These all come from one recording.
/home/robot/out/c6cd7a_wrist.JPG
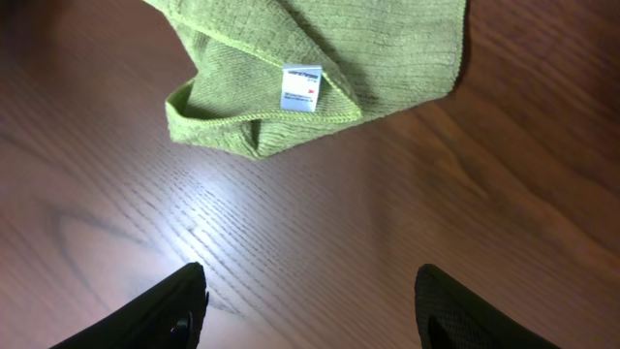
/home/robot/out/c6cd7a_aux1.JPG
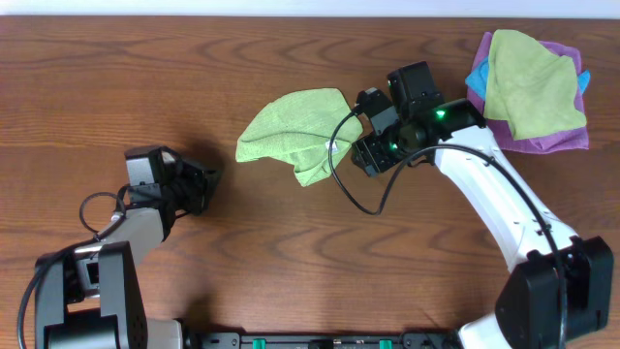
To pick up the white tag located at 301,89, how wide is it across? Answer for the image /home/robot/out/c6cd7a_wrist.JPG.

2.3 cm

